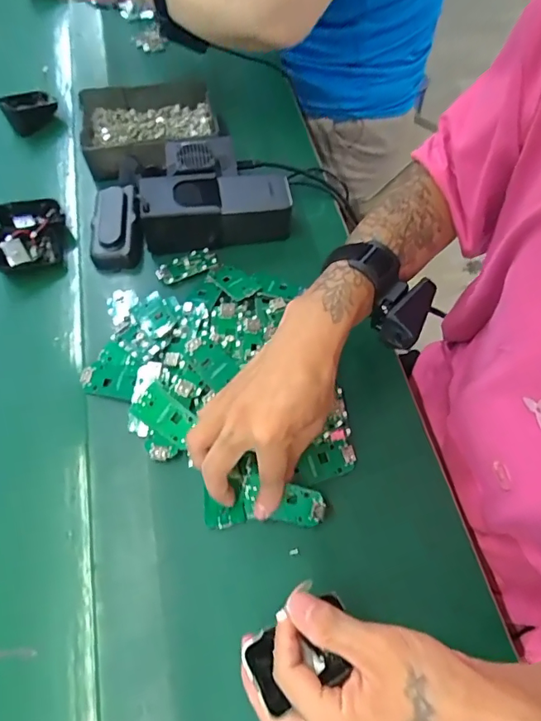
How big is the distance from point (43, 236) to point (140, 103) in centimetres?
22.3

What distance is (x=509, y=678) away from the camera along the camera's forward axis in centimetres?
26.4

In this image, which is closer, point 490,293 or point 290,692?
point 290,692

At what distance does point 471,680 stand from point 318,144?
0.748 metres

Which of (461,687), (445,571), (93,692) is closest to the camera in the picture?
(461,687)

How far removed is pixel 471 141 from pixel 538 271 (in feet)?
0.433

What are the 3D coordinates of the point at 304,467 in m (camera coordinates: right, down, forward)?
(0.029, 0.091, 0.402)

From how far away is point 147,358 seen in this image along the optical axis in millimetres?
432

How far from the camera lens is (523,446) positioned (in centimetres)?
33.5

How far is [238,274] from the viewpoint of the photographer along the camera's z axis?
0.497 m

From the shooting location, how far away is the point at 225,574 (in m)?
0.386

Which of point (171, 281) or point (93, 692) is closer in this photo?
point (93, 692)

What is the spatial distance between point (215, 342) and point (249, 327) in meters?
0.035

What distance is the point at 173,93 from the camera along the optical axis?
619 millimetres

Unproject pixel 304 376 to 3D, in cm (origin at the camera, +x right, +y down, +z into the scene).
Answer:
(2.4, 1.2, 33.9)

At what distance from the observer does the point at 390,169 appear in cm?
90.0

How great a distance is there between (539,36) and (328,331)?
22.6 cm

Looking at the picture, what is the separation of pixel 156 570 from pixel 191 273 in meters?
0.290

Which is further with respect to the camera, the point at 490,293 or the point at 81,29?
the point at 81,29

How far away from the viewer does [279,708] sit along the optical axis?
276mm

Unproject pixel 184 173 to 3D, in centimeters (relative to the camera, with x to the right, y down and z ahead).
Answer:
(-9.1, -19.9, 50.4)

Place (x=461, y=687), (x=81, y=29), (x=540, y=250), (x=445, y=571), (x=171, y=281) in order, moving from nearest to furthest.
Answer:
(x=461, y=687)
(x=540, y=250)
(x=445, y=571)
(x=171, y=281)
(x=81, y=29)

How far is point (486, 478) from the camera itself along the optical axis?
39.4 cm
